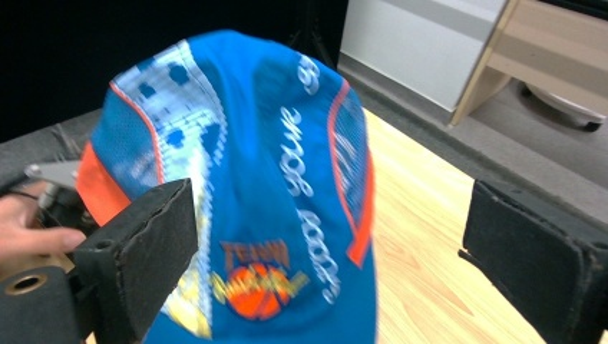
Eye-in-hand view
1. Estimate how far from the lens the spot at pixel (354,123) is.
Roughly 19.0 cm.
2. Can you tell me whether the spot at pixel (225,192) or the table at (422,237) is closer to the camera?
The spot at pixel (225,192).
3. Tell me by how much the spot at pixel (334,49) is farther from the camera than the spot at pixel (440,25).
Roughly 27.2 cm.
4. What's the distance to the spot at pixel (410,119) from the camera position?
Roughly 157.4 cm.
5. Which is farther away in this picture, the spot at pixel (215,199) or the spot at pixel (63,151)?
The spot at pixel (63,151).
6. Calculate the distance from the table at (422,237) to the spot at pixel (410,119).
Roughly 127.7 cm.
